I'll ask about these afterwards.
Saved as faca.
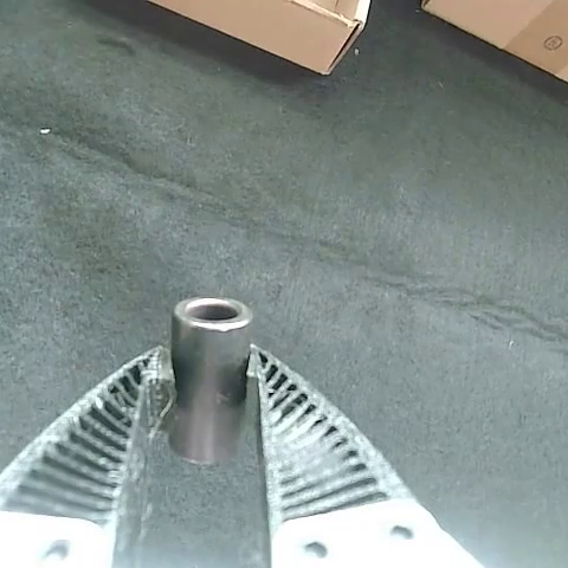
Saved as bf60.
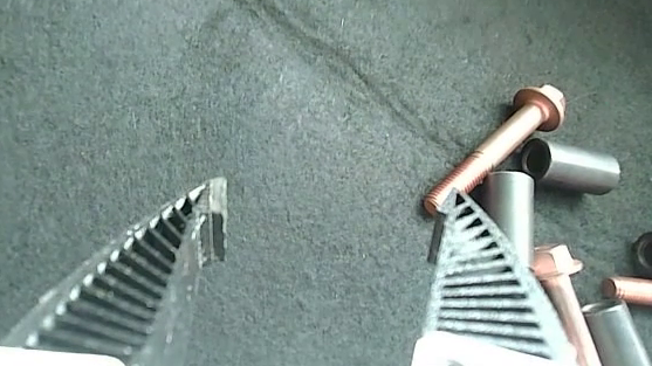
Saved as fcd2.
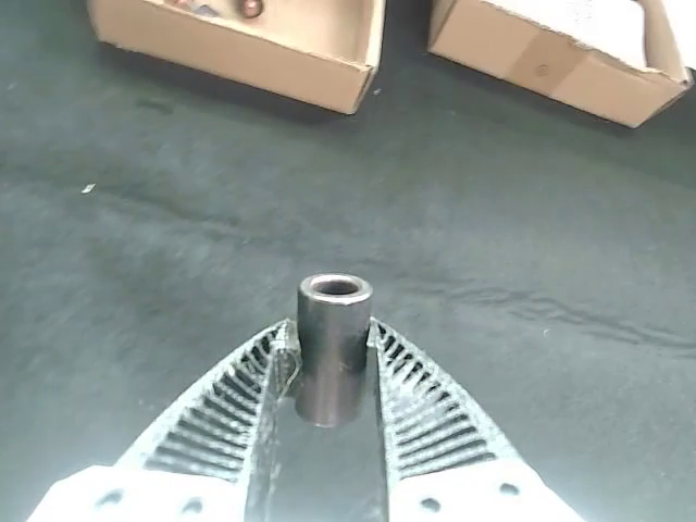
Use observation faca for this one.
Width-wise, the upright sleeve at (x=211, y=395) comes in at 1.6cm.
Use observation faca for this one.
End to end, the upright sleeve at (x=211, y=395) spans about 3.9cm.
